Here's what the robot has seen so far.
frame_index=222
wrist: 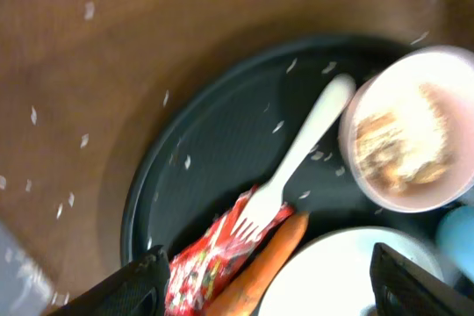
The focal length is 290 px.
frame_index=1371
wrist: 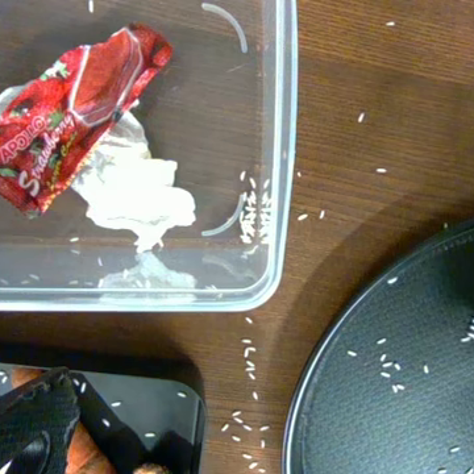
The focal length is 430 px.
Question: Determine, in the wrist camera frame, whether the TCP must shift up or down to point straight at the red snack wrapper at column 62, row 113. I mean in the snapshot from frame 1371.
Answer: Up.

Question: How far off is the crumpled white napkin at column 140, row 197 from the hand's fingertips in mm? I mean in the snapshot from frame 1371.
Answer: Around 196 mm.

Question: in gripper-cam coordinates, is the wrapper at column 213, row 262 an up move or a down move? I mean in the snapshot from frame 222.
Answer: Down.

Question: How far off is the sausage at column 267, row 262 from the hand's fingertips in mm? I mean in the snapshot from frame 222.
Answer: Around 157 mm.

